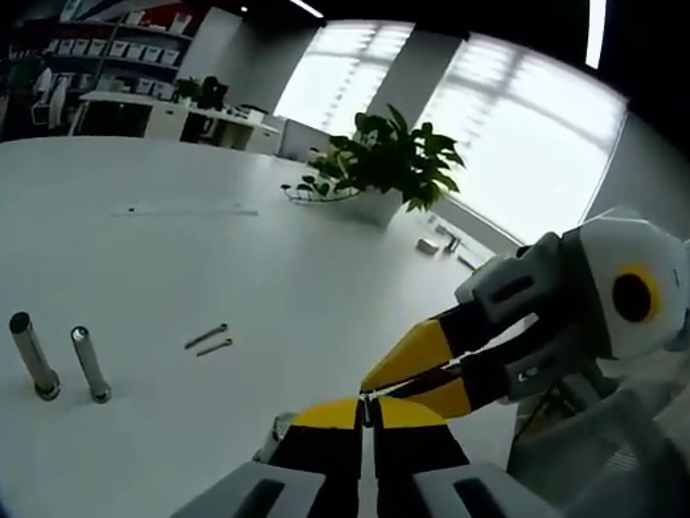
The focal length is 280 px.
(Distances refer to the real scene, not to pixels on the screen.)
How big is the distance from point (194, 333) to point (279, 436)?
0.15m

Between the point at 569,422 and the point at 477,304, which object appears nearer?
the point at 477,304

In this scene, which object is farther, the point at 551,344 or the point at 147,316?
the point at 147,316

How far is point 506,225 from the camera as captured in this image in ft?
6.80

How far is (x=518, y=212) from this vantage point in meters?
2.00

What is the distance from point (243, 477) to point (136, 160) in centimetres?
74.2

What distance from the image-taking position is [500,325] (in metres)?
0.12

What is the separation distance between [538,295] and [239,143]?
11.646ft

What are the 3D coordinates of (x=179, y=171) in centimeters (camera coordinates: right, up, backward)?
(-40.1, 21.6, -56.6)

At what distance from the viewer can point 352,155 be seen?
0.82 metres

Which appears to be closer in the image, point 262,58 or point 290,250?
point 290,250

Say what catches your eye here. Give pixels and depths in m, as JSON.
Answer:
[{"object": "potted plant", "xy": [385, 157], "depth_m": 0.763}]

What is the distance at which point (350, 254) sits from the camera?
21.73 inches

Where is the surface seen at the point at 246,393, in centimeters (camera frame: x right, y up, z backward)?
(-8.2, -10.7, -19.9)

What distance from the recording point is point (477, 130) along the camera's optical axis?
7.016 ft

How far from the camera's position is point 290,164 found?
1204mm

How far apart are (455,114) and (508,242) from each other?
129.3cm

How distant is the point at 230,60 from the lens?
13.226 ft
